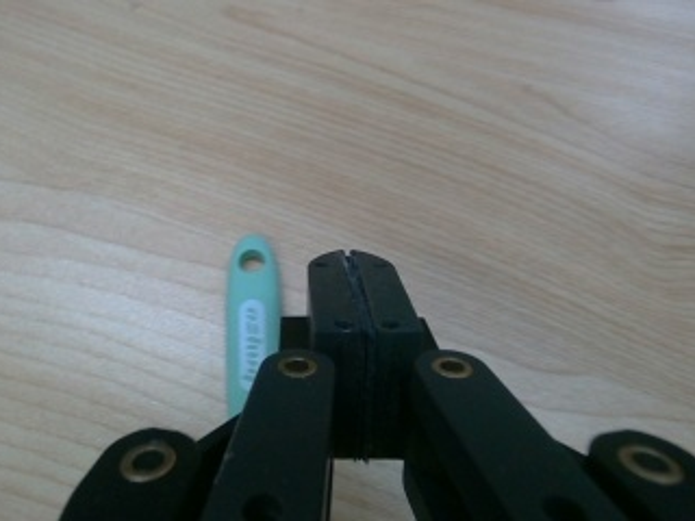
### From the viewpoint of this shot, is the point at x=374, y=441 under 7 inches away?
Yes.

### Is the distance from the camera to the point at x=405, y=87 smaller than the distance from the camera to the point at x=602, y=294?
No.

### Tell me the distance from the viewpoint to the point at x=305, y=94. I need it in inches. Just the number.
6.5

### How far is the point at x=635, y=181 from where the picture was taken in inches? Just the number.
6.4

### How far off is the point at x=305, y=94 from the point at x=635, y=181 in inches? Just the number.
4.5

